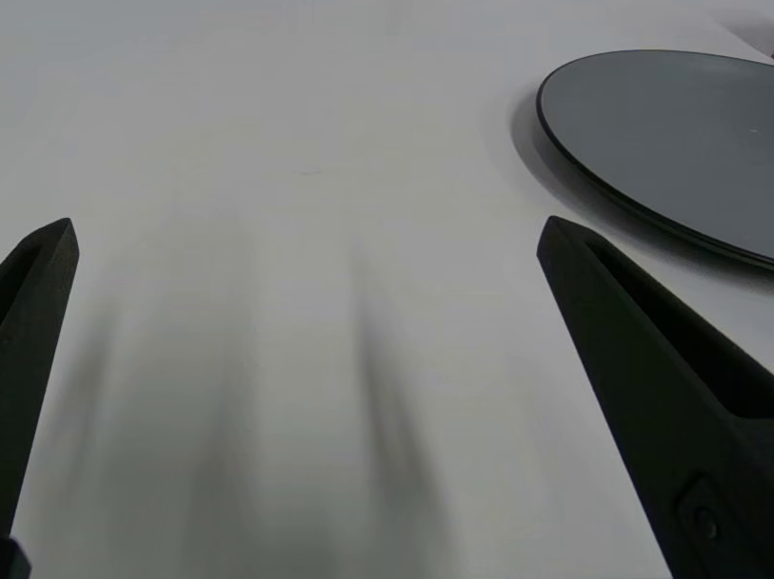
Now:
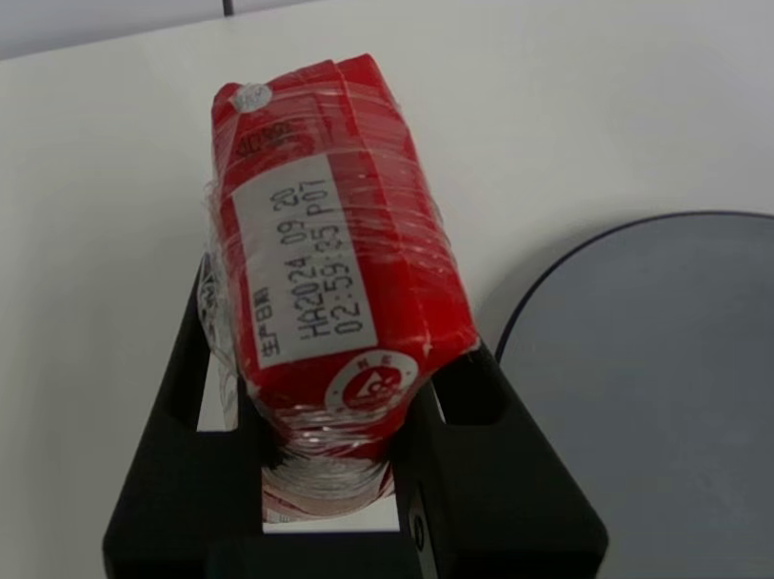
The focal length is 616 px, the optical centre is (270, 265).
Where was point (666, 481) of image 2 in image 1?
[653, 148]
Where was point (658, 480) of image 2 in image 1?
[647, 147]
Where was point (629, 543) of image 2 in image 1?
[622, 161]
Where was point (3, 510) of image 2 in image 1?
[236, 99]
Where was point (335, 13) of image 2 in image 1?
out of view
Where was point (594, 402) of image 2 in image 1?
[611, 113]
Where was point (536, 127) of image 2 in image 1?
[600, 38]
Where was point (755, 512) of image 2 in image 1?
[710, 168]
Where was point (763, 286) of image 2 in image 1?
[741, 96]
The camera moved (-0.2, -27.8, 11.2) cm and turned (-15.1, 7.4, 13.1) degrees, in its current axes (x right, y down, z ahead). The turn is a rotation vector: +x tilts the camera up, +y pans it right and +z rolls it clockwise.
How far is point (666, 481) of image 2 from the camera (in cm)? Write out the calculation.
Same point in image 1: (653, 148)
Lens distortion: small
Corrected for the turn = (653, 148) rotated by (15.1, -7.4, -13.1) degrees = (529, -99)
Shift in y = -99 - 481 = -580 px
Pixels from centre = -99 - 265 = -364 px
Depth = (focal length * move down - pixels from centre * move ahead) / shift = (616 * (-27.8) - (-364) * 11.2) / (-580) = (-17124.8 - (-4076.8)) / (-580) = -13048 / (-580) = 22.5 cm
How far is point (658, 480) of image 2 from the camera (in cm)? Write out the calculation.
Same point in image 1: (647, 147)
Lens distortion: small
Corrected for the turn = (647, 147) rotated by (15.1, -7.4, -13.1) degrees = (523, -99)
Shift in y = -99 - 480 = -579 px
Pixels from centre = -99 - 265 = -364 px
Depth = (focal length * move down - pixels from centre * move ahead) / shift = (616 * (-27.8) - (-364) * 11.2) / (-579) = (-17124.8 - (-4076.8)) / (-579) = -13048 / (-579) = 22.5 cm
